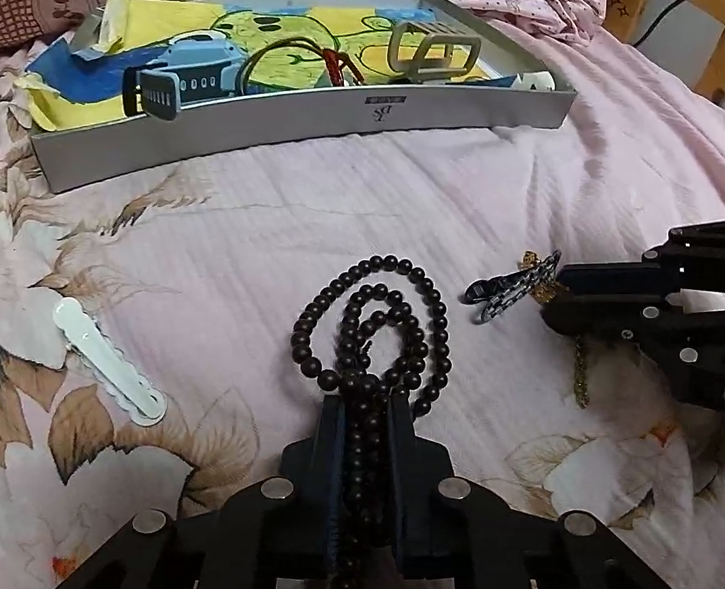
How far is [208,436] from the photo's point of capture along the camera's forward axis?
109 mm

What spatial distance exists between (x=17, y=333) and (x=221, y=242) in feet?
0.297

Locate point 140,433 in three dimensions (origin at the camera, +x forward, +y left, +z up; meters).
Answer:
(0.105, 0.066, -0.041)

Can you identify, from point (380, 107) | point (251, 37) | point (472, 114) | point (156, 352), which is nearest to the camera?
point (156, 352)

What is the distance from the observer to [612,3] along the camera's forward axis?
1.488 feet

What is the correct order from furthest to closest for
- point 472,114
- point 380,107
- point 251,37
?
point 251,37 → point 472,114 → point 380,107

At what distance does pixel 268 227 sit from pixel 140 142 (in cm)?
7.9

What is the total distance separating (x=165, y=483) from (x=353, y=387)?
0.062 meters

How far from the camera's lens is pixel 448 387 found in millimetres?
134

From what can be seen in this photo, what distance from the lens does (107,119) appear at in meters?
0.199

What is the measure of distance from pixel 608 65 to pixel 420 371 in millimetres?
476

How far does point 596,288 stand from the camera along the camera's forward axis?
16.2 cm

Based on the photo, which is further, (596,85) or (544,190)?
(596,85)

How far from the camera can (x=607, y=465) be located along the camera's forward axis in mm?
123

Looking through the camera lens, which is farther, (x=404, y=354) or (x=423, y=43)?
(x=423, y=43)

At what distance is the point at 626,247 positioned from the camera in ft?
0.637

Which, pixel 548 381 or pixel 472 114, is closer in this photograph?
pixel 548 381

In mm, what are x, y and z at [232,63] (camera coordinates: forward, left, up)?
(180, 66, 118)

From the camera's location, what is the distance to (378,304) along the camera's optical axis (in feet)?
0.490

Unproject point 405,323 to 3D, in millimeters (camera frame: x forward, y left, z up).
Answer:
(146, -15, -10)

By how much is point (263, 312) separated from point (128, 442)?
62 mm

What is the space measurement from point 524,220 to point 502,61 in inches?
8.37

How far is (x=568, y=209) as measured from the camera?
20.3 cm
